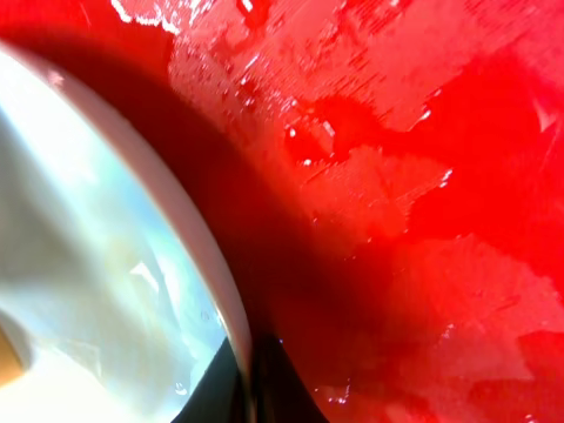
1. How much distance separates the camera from the plate at (55, 212)? Give it in cm. Just the number.
10.2
2. Locate a scale and estimate the distance from the camera (cm).
Not in frame.
